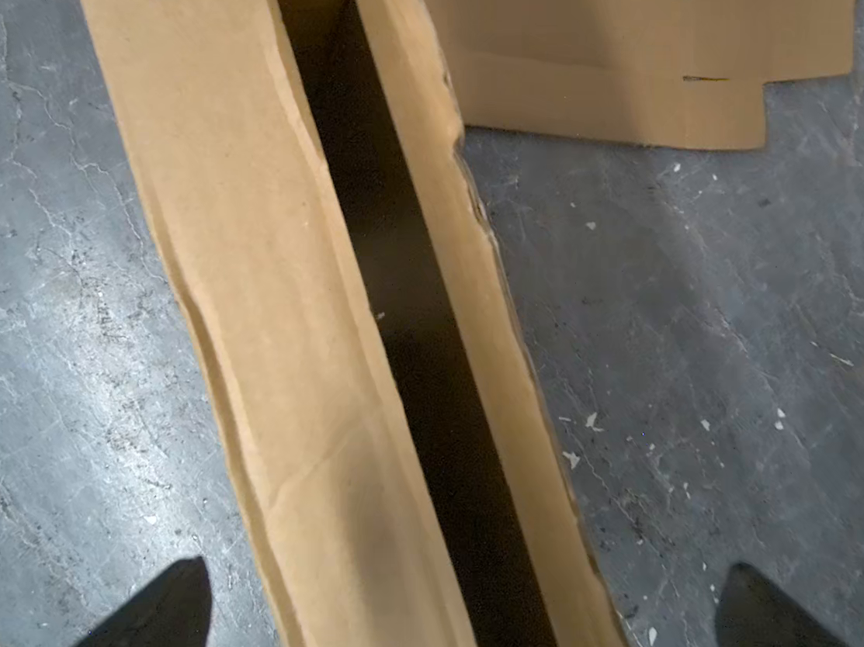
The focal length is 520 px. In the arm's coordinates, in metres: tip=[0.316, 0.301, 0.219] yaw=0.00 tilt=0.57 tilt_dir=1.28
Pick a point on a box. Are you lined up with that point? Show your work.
Box: pixel (268, 305)
Where the gripper would land: (426, 508)
Offset right in the image: about -0.041 m
Offset up in the image: about 0.050 m
Image right, in the arm's axes = (cos(yaw), sin(yaw)) = (cos(0.00), sin(0.00)) = (1.000, 0.000)
Image up, in the arm's axes = (-sin(yaw), cos(yaw)) = (0.000, 1.000)
Move = offset right * image right + offset up * image up = -0.041 * (1.000, 0.000) + 0.050 * (0.000, 1.000) = (-0.041, 0.050) m
New position = tip + move = (0.316, 0.301) + (-0.041, 0.050) = (0.275, 0.351) m
Distance to move = sqrt((-0.041)^2 + 0.050^2) = 0.065 m
Lined up (within 0.02 m)? 0.065 >= 0.02, so no
